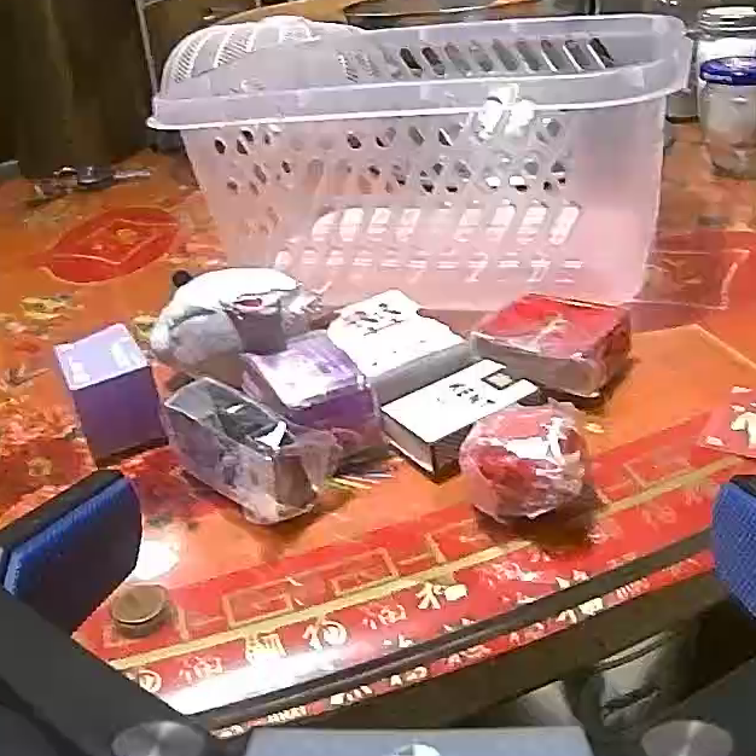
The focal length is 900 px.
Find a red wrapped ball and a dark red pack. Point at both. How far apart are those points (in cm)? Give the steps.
Red wrapped ball: at (525, 458), depth ≈ 30.2 cm
Dark red pack: at (556, 343), depth ≈ 38.8 cm
Difference in the image plane ≈ 3.9 cm
Depth difference = 38.8 - 30.2 = 8.6 cm
Total distance = sqrt(difference in the image plane^2 + depth difference^2) = sqrt(3.9^2 + 8.6^2) = 9.4 cm
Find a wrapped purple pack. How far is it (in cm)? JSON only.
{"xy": [248, 446], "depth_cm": 32.8}
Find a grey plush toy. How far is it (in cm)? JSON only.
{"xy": [230, 319], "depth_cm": 38.9}
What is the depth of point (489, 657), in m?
0.271
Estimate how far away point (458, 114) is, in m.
0.417
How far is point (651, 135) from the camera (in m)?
0.421
